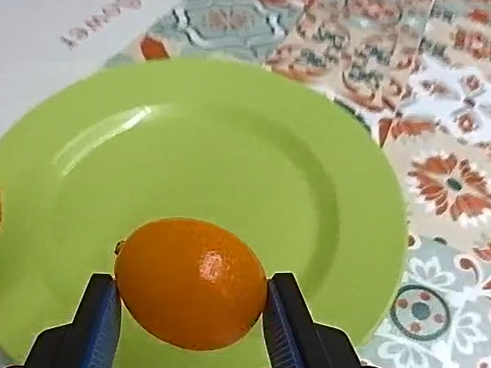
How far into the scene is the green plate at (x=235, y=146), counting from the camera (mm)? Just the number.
279
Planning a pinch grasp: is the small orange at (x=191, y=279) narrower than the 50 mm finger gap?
Yes
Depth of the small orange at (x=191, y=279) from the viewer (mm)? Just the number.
107
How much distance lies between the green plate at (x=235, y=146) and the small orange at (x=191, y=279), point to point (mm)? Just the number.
176
